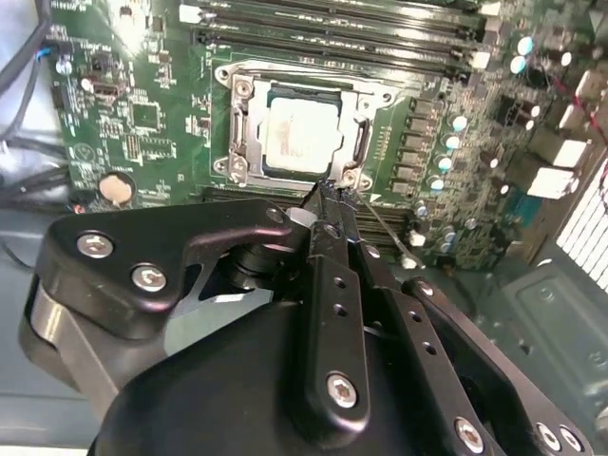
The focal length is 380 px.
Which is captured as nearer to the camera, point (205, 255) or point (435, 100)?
point (205, 255)

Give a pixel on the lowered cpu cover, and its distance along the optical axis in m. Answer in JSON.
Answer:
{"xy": [241, 123], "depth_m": 0.219}

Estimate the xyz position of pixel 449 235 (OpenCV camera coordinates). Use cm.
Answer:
(10.3, 0.6, 26.2)

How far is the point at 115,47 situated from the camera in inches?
7.92

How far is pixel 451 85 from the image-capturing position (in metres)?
0.215

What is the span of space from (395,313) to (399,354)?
1.2 centimetres

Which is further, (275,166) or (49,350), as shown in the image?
(275,166)

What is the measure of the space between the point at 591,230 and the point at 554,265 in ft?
0.104

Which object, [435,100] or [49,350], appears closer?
[49,350]

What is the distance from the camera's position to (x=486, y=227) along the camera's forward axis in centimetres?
26.9

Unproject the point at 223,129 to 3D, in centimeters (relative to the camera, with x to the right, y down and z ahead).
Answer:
(-4.7, -5.8, 22.7)

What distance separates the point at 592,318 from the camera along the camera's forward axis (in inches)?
7.54

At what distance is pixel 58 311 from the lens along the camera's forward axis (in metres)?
0.069

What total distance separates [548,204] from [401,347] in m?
0.209

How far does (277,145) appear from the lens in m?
0.224

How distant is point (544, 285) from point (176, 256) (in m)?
0.218

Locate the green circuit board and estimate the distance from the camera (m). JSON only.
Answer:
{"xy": [143, 123], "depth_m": 0.224}

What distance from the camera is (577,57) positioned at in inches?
8.08

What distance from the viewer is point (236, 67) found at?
206 millimetres
